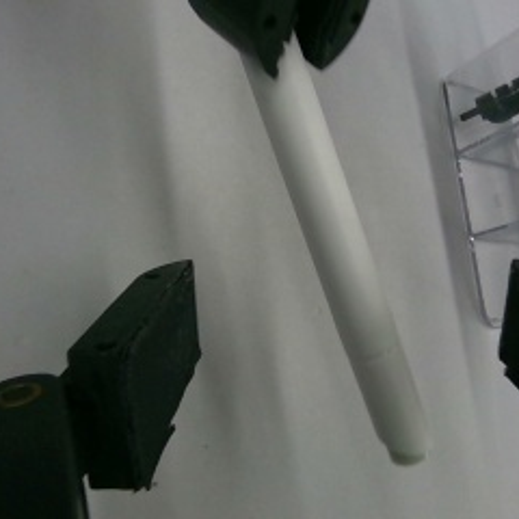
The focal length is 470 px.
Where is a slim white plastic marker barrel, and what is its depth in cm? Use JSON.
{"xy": [284, 94], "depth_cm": 9.4}
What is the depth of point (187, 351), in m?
0.09
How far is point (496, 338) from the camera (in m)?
0.22
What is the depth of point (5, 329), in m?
0.11
